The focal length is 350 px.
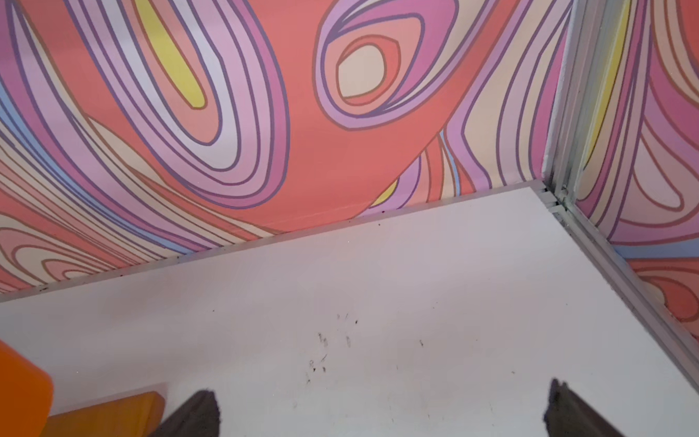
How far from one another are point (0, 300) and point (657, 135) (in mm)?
849

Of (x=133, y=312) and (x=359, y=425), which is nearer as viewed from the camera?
(x=359, y=425)

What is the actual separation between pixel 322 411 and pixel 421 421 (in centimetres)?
8.7

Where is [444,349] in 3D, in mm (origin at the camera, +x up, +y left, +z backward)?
(-118, -92, -331)

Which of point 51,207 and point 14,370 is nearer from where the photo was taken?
point 14,370

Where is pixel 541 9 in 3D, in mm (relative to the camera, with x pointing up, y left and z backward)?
(220, -216, -370)

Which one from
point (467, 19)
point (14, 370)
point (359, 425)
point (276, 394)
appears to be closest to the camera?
point (14, 370)

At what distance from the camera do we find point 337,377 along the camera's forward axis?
0.34 m

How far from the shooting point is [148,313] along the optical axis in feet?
1.45

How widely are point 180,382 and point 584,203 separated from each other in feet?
1.77

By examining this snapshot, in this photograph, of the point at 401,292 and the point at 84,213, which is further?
the point at 84,213

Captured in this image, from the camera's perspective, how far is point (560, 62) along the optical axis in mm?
404

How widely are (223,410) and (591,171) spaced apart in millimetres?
506

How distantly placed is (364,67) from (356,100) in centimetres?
3.8

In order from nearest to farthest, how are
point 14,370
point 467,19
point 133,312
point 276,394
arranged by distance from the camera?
point 14,370
point 276,394
point 467,19
point 133,312

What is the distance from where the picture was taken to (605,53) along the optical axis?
1.203ft

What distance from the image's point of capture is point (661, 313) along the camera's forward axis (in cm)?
35.6

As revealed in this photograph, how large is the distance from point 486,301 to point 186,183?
0.40m

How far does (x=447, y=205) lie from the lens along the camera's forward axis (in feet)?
1.56

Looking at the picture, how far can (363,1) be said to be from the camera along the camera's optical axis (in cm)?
36.4

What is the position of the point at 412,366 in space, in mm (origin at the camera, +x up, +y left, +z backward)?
(-130, -61, -327)

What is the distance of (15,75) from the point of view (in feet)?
1.28

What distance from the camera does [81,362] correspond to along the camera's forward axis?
16.16 inches
